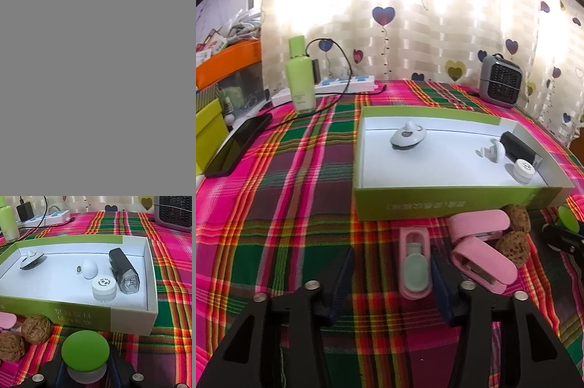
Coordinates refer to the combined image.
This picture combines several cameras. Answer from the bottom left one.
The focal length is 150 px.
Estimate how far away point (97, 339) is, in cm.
10.7
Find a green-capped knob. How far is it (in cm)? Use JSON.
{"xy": [85, 352], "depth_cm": 9.9}
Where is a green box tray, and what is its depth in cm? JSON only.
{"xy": [38, 308], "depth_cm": 14.1}
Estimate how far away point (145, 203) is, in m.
0.407
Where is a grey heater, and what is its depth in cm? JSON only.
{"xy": [175, 206], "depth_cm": 24.7}
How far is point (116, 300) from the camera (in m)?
0.163
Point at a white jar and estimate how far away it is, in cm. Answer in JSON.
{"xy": [104, 289], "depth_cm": 15.0}
